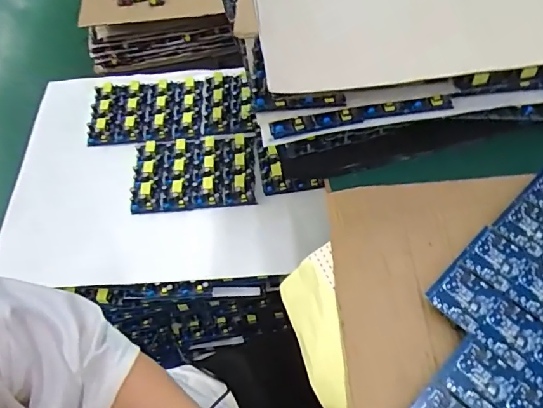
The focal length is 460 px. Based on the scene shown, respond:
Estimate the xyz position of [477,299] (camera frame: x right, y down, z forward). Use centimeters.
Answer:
(17.5, 8.0, 39.0)

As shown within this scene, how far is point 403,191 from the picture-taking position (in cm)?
47.4

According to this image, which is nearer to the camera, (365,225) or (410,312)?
(410,312)

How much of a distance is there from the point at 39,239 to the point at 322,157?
49.2 centimetres

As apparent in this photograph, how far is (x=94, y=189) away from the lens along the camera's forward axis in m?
0.735

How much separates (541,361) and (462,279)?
0.274ft

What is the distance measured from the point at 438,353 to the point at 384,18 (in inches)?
16.53

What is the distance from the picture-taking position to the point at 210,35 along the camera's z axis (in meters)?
1.265

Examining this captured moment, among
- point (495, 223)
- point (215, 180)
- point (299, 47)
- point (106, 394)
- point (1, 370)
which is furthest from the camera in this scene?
point (215, 180)

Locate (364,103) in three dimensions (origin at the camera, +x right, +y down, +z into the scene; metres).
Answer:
(0.094, -0.101, 0.463)

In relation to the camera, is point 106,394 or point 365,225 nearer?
point 106,394

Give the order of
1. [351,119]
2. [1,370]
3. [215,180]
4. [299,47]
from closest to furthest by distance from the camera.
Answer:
[1,370] → [351,119] → [299,47] → [215,180]

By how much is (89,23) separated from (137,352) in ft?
3.265

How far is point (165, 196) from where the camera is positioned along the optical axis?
708 millimetres

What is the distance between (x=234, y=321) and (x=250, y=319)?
0.096 ft

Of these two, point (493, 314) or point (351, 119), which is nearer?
point (493, 314)

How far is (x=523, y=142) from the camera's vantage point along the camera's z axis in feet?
1.630

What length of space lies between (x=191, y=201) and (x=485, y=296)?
444 millimetres

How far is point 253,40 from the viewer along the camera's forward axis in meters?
0.495

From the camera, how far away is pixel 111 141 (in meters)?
0.785

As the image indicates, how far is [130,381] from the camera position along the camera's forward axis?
38.6 centimetres

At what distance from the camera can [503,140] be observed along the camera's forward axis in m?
0.501

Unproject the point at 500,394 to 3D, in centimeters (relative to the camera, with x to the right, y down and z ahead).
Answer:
(17.3, 14.4, 34.8)
